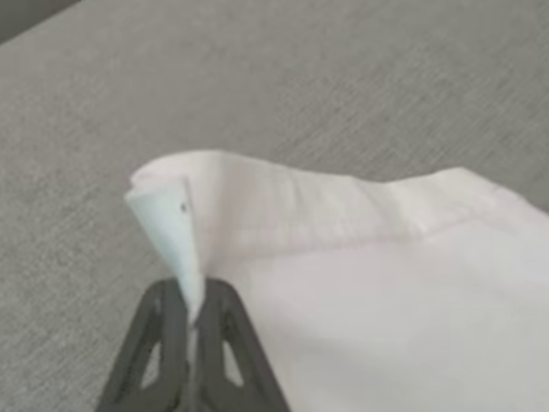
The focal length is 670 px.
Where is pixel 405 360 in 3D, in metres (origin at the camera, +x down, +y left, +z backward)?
(0.036, -0.030, -0.159)

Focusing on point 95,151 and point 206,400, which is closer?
point 206,400

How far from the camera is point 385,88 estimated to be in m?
0.231

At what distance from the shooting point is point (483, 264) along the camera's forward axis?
18.3cm

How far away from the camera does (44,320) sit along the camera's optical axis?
15.9 cm

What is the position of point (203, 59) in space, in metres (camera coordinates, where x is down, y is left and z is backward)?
(-0.049, 0.024, -0.226)

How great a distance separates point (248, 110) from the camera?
0.702ft

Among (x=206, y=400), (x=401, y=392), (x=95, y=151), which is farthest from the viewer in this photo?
(x=95, y=151)

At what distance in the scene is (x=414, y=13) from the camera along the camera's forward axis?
260 millimetres

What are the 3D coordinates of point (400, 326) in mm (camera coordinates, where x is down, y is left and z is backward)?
(29, -30, -163)

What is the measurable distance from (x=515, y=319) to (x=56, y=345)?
0.115 m

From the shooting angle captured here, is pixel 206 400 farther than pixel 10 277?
No

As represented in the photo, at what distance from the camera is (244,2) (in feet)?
0.818

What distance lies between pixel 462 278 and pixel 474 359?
22mm

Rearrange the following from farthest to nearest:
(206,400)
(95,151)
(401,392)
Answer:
(95,151), (401,392), (206,400)

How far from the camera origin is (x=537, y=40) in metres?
0.265

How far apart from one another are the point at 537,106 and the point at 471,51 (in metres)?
0.030

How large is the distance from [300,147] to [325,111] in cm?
1.9

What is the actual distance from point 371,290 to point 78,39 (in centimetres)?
13.6

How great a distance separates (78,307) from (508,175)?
0.450 feet

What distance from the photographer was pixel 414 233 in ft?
0.594

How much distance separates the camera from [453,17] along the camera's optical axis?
10.36 inches
